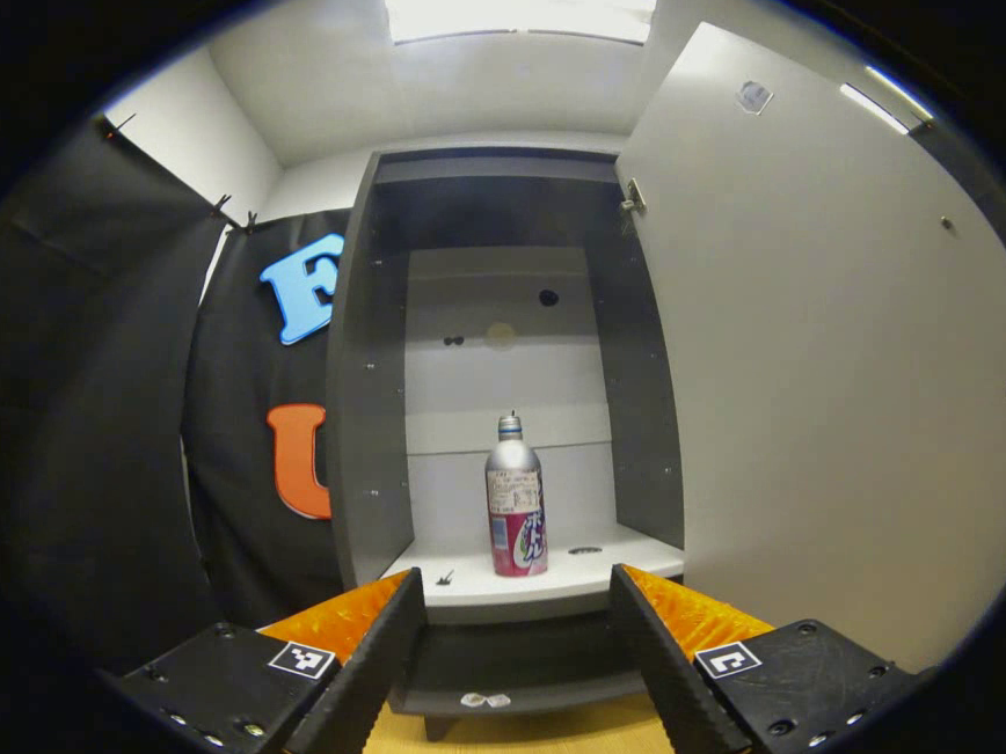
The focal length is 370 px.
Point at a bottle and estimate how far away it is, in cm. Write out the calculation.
Location: (516, 503)
Edges: (487, 497), (544, 492)
Span in the image = sqrt((544 - 487)^2 + (497 - 492)^2) = 57 px
Physical span: about 5.9 cm
Depth = focal length * physical span / span in the image = 370 * 5.9 / 57 = 38.3 cm
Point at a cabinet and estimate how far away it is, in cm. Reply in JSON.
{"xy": [367, 407], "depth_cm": 39.7}
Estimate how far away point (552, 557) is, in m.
0.44
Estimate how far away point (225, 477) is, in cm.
63.8
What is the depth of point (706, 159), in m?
0.23
